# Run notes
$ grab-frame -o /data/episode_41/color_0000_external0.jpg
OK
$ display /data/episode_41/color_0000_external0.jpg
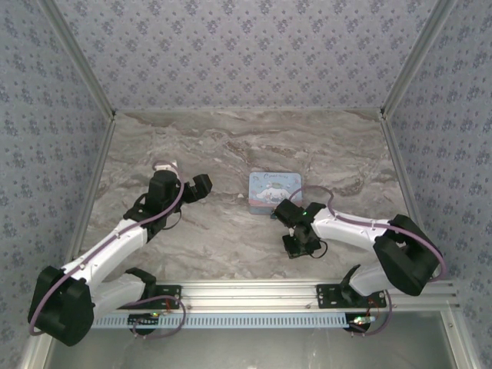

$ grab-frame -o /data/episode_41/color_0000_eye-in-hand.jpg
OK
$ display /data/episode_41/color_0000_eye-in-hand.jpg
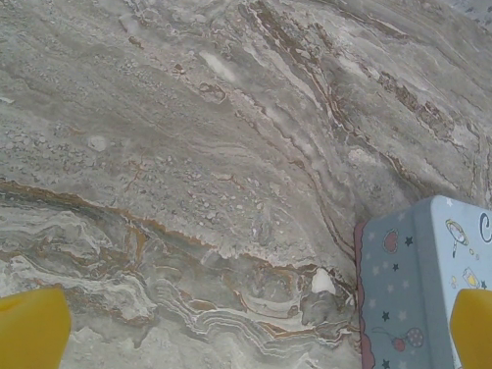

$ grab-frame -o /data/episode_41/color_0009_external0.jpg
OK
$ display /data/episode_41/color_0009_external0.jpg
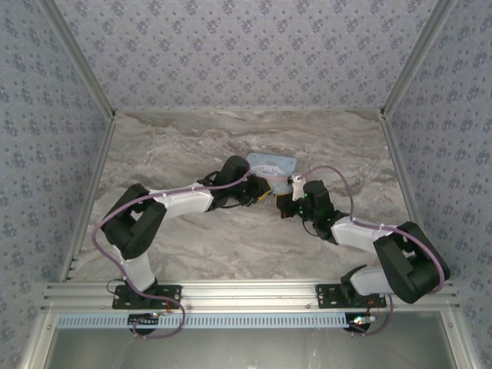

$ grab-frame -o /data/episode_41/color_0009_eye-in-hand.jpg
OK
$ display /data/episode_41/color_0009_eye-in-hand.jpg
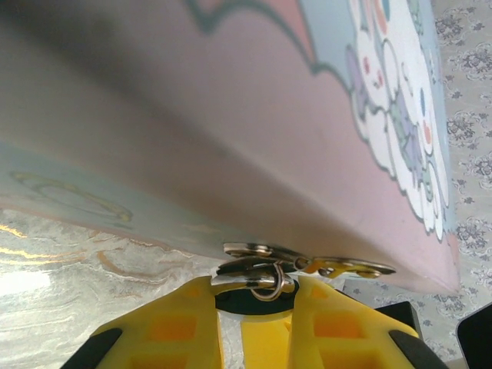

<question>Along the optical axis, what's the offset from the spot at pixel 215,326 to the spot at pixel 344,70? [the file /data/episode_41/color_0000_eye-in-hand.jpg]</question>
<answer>141 millimeters.</answer>
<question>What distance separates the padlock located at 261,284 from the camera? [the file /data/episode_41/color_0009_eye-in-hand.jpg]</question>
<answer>76 millimeters.</answer>
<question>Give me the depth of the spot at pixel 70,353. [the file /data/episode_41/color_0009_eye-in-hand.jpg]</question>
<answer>143 millimeters.</answer>
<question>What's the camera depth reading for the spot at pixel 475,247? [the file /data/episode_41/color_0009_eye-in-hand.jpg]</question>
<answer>506 millimeters.</answer>
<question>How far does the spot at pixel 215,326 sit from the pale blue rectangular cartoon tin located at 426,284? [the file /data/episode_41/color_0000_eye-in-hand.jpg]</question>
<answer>132 millimeters.</answer>
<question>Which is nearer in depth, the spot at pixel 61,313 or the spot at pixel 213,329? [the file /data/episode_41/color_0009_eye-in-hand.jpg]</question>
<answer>The spot at pixel 213,329.</answer>
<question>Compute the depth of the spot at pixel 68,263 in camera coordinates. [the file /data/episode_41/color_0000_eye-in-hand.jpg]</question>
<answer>204 millimeters.</answer>
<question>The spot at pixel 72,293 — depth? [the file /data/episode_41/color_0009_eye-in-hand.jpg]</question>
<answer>135 millimeters.</answer>
